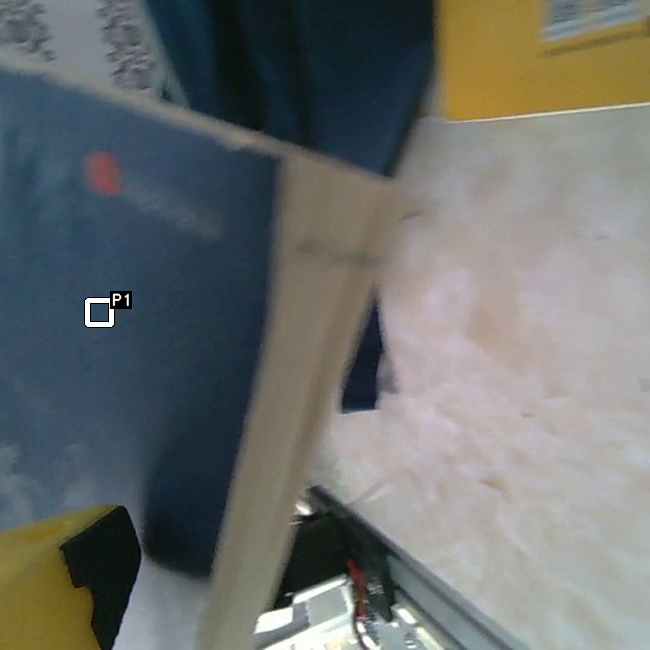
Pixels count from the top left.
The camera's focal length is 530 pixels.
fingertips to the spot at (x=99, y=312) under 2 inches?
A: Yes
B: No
B
